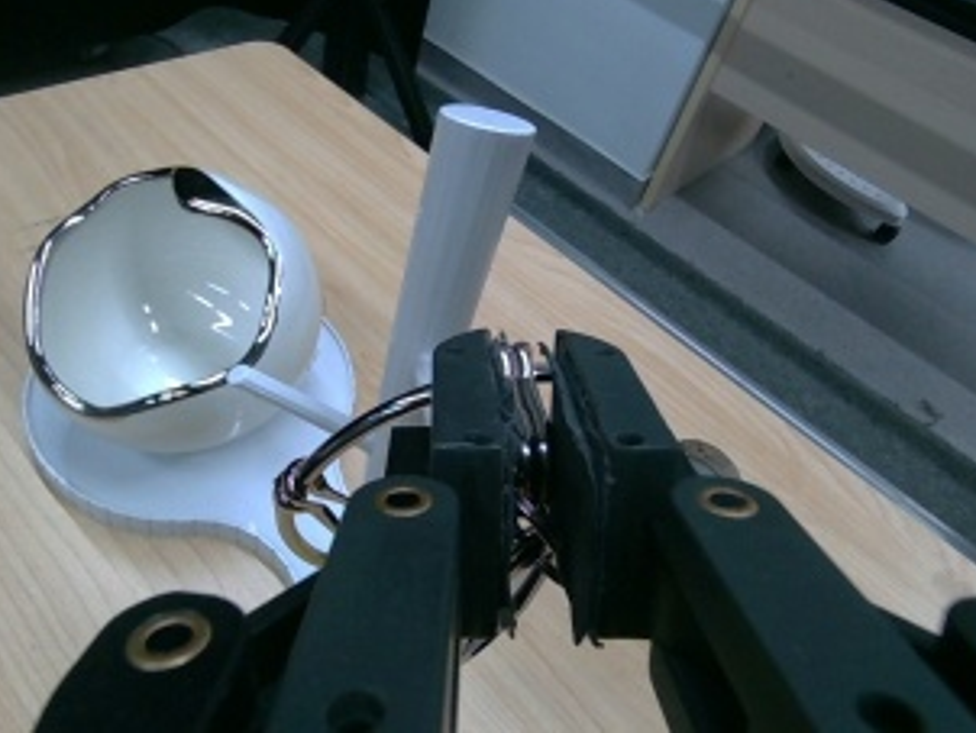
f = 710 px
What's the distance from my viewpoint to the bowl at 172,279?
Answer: 0.370 metres
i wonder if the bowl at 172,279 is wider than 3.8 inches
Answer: yes
